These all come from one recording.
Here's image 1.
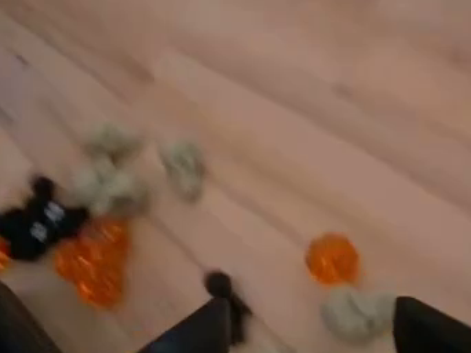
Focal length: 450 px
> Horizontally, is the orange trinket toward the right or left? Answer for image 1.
right
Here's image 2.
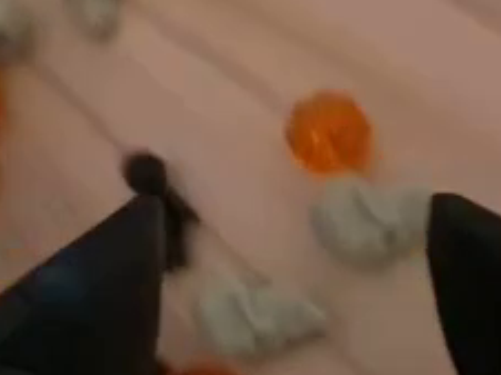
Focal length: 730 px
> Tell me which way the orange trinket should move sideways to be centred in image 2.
left
